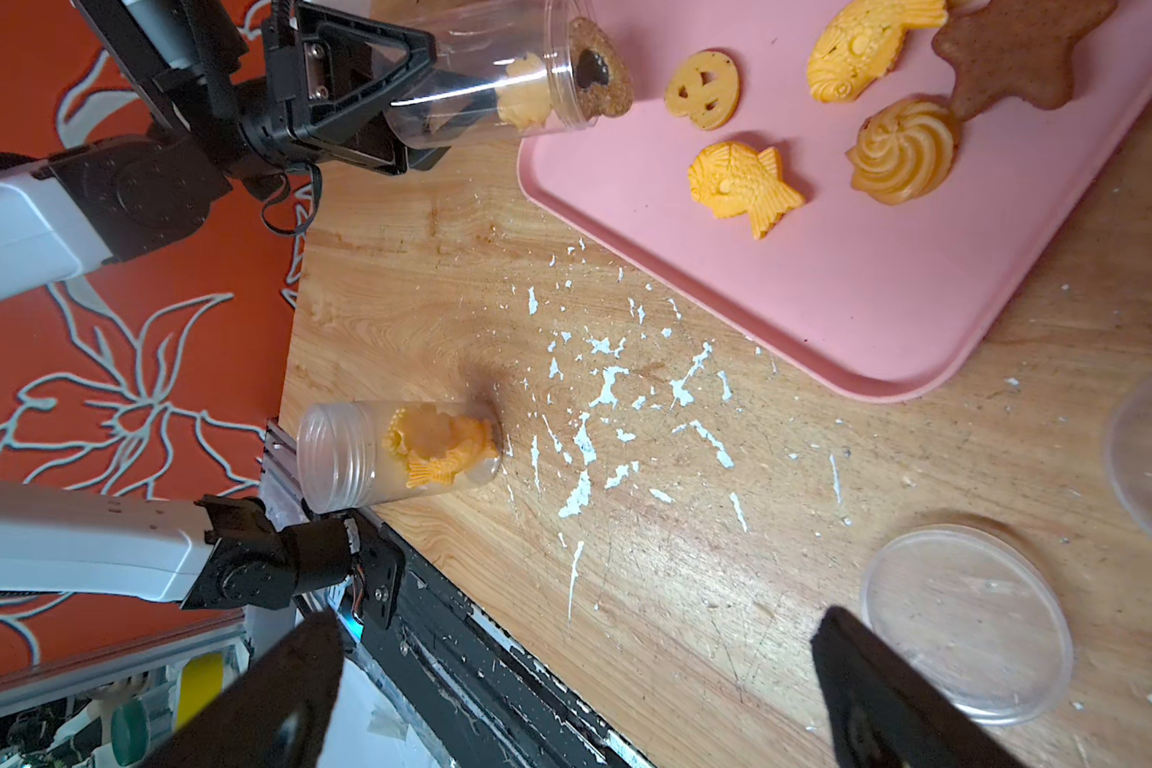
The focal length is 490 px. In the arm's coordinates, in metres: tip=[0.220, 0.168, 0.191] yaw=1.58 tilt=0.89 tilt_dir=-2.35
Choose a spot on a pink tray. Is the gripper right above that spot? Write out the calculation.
Pink tray: at (879, 270)
Going straight down, the gripper lands at: (834, 512)
Offset right in the image ≈ 0.024 m
Offset up in the image ≈ 0.102 m
Image right, in the arm's axes = (cos(yaw), sin(yaw)) = (cos(1.58), sin(1.58)) = (-0.009, 1.000)
Image up, in the arm's axes = (-sin(yaw), cos(yaw)) = (-1.000, -0.009)
Move = offset right · image right + offset up · image up = 0.024 · (-0.009, 1.000) + 0.102 · (-1.000, -0.009) = (-0.102, 0.023) m
Target = tip + move = (0.220, 0.168) + (-0.102, 0.023) = (0.118, 0.191) m
Length of the move = √((-0.102)² + 0.023²) = 0.105 m
Lined up (within 0.02 m)? 0.105 ≥ 0.02, so no
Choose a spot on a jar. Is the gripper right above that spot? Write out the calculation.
Jar: at (470, 65)
Going straight down, the gripper lands at: (834, 512)
Offset right in the image ≈ -0.159 m
Offset up in the image ≈ 0.230 m
Image right, in the arm's axes = (cos(yaw), sin(yaw)) = (cos(1.58), sin(1.58)) = (-0.009, 1.000)
Image up, in the arm's axes = (-sin(yaw), cos(yaw)) = (-1.000, -0.009)
Move = offset right · image right + offset up · image up = -0.159 · (-0.009, 1.000) + 0.230 · (-1.000, -0.009) = (-0.229, -0.161) m
Target = tip + move = (0.220, 0.168) + (-0.229, -0.161) = (-0.009, 0.007) m
Length of the move = √((-0.229)² + (-0.161)²) = 0.280 m
Lined up (within 0.02 m)? 0.280 ≥ 0.02, so no
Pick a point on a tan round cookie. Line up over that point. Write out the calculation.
Tan round cookie: at (602, 77)
Going straight down, the gripper lands at: (834, 512)
Offset right in the image ≈ -0.103 m
Offset up in the image ≈ 0.226 m
Image right, in the arm's axes = (cos(yaw), sin(yaw)) = (cos(1.58), sin(1.58)) = (-0.009, 1.000)
Image up, in the arm's axes = (-sin(yaw), cos(yaw)) = (-1.000, -0.009)
Move = offset right · image right + offset up · image up = -0.103 · (-0.009, 1.000) + 0.226 · (-1.000, -0.009) = (-0.225, -0.105) m
Target = tip + move = (0.220, 0.168) + (-0.225, -0.105) = (-0.005, 0.063) m
Length of the move = √((-0.225)² + (-0.105)²) = 0.248 m
Lined up already (within 0.02 m)? 0.248 ≥ 0.02, so no
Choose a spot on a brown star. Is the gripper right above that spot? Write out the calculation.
Brown star: at (1023, 35)
Going straight down, the gripper lands at: (834, 512)
Offset right in the image ≈ 0.079 m
Offset up in the image ≈ 0.170 m
Image right, in the arm's axes = (cos(yaw), sin(yaw)) = (cos(1.58), sin(1.58)) = (-0.009, 1.000)
Image up, in the arm's axes = (-sin(yaw), cos(yaw)) = (-1.000, -0.009)
Move = offset right · image right + offset up · image up = 0.079 · (-0.009, 1.000) + 0.170 · (-1.000, -0.009) = (-0.171, 0.077) m
Target = tip + move = (0.220, 0.168) + (-0.171, 0.077) = (0.049, 0.245) m
Length of the move = √((-0.171)² + 0.077²) = 0.188 m
Lined up (within 0.02 m)? 0.188 ≥ 0.02, so no
